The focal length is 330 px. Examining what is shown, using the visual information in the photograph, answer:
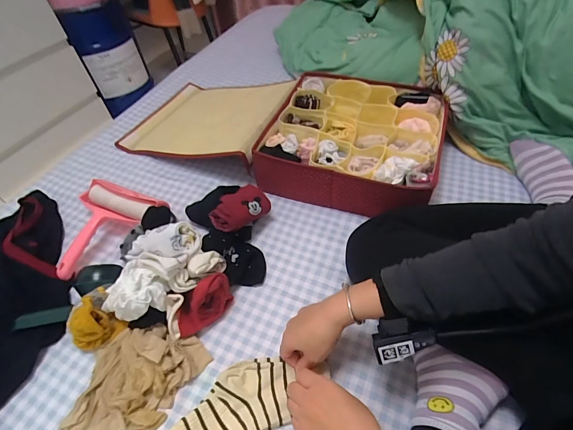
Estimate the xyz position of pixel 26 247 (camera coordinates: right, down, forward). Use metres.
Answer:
(-0.451, 0.057, 0.589)

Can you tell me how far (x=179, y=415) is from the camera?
0.433 meters

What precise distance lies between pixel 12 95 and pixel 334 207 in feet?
4.727

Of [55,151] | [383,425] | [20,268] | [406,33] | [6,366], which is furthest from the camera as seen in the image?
[55,151]

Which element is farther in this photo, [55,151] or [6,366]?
[55,151]

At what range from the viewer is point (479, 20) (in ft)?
1.994

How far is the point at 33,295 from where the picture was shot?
54.2 cm

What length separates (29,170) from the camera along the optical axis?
149.0 centimetres

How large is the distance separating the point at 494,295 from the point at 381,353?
5.24 inches

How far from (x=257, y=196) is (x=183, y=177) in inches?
8.82

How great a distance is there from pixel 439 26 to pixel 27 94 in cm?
153.8

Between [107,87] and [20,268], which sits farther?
[107,87]

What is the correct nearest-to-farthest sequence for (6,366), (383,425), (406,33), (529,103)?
(383,425) < (6,366) < (529,103) < (406,33)

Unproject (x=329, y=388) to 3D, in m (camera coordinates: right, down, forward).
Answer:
(0.049, 0.197, 0.369)

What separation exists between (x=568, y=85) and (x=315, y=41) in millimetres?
615

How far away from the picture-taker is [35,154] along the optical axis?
148.7 centimetres

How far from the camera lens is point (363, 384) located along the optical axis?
17.47 inches

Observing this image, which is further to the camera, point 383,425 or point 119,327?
point 119,327

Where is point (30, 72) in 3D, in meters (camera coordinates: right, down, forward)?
(-1.006, -0.559, 1.333)

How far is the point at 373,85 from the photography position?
762 millimetres

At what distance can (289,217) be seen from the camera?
641mm

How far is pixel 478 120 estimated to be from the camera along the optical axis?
0.673 meters

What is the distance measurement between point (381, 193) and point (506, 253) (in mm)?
265
